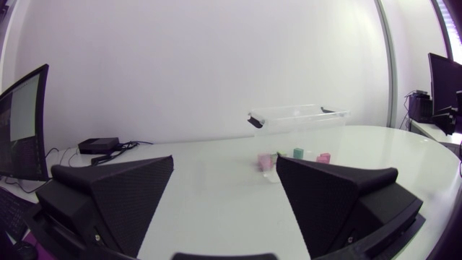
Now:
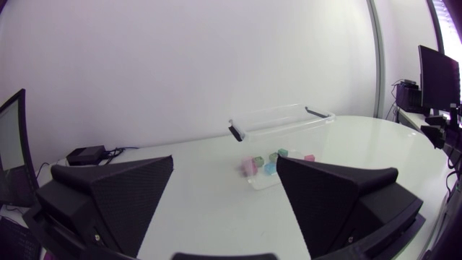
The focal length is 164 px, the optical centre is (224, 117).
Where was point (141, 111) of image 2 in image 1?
[160, 107]
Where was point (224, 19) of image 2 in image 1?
[245, 25]
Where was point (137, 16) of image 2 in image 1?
[163, 16]
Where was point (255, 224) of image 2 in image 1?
[269, 214]
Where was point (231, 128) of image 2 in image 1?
[250, 119]
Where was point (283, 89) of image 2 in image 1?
[299, 95]
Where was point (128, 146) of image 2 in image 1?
[142, 141]
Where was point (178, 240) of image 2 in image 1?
[185, 225]
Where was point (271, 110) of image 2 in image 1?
[287, 108]
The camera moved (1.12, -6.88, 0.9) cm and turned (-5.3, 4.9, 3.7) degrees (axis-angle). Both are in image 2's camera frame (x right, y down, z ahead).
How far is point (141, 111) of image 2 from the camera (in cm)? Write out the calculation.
Match in image 1: (160, 107)
Lens distortion: too large to triangulate
Depth ≈ 72.2 cm
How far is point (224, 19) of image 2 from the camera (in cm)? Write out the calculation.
Match in image 1: (245, 25)
Lens distortion: too large to triangulate
Depth ≈ 66.1 cm
